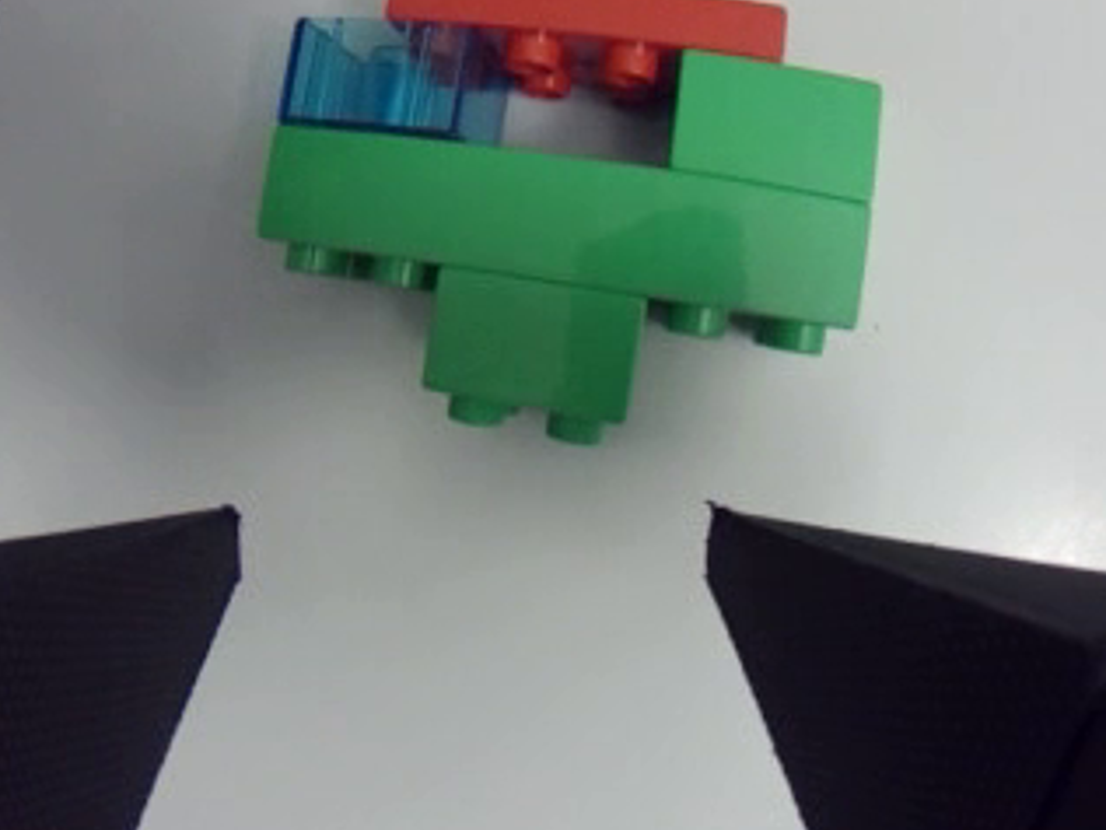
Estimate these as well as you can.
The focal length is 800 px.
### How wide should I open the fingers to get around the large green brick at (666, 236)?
around 18mm

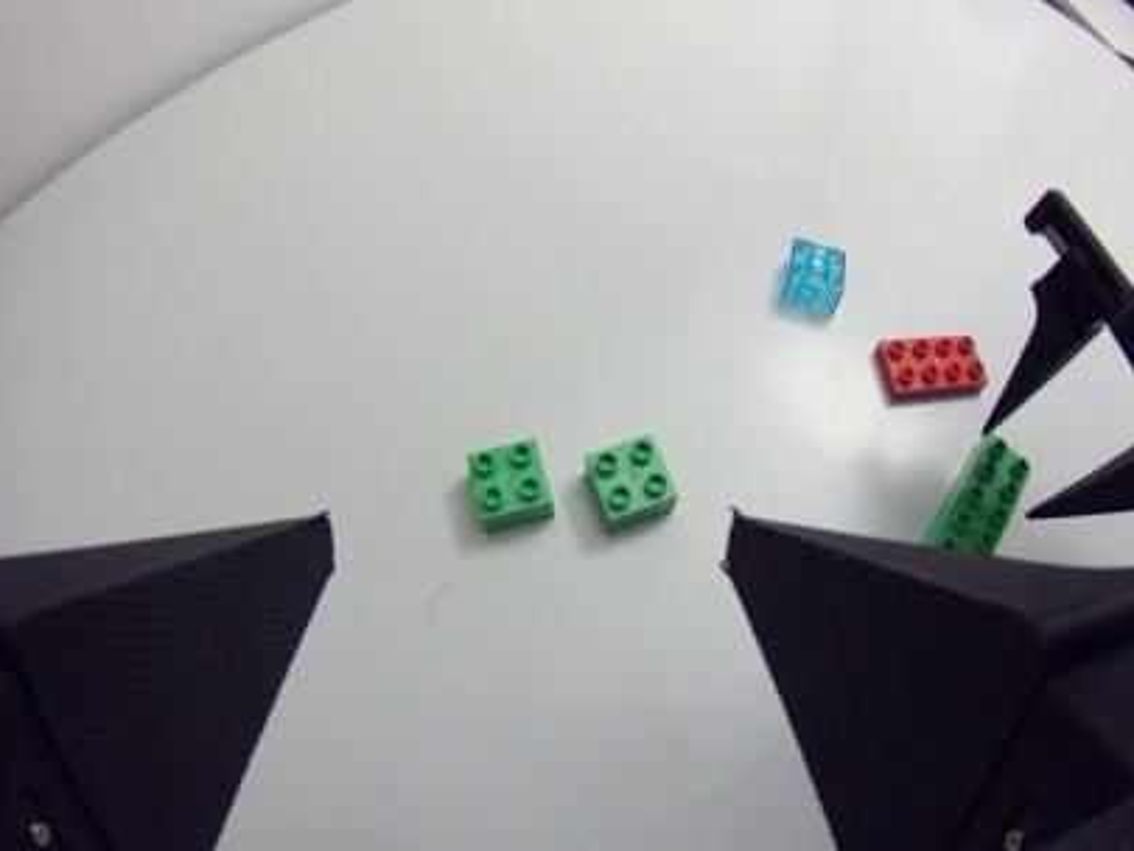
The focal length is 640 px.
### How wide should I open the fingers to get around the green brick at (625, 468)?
around 31mm

